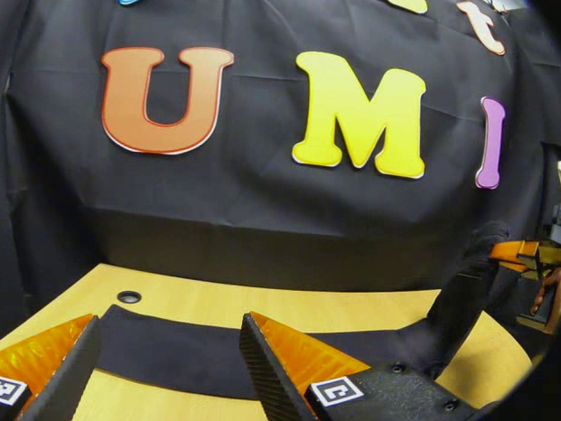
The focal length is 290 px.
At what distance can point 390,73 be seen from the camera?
0.611 metres

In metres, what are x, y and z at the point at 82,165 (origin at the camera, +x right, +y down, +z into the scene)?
(-0.437, -0.118, 0.530)

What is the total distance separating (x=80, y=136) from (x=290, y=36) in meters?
0.560

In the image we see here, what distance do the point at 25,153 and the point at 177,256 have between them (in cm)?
48.7

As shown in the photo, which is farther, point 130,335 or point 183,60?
point 183,60

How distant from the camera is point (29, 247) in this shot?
0.521 m

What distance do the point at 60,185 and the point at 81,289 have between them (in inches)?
11.60

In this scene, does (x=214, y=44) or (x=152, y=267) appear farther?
(x=152, y=267)

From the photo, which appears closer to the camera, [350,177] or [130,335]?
[130,335]

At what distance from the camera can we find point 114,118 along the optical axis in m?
0.535

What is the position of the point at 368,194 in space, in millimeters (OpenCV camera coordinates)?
(203, -38, 641)

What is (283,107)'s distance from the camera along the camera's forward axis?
583mm

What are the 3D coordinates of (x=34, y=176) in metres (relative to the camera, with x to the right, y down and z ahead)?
(-0.585, -0.095, 0.508)

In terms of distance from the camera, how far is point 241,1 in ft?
1.764

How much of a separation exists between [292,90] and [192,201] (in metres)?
0.349

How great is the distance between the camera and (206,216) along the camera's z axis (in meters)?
0.591

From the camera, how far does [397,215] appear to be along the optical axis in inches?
26.27

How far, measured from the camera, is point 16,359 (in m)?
0.061

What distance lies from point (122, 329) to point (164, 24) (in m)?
0.755

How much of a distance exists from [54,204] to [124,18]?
597 mm

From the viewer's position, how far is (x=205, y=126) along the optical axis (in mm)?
567
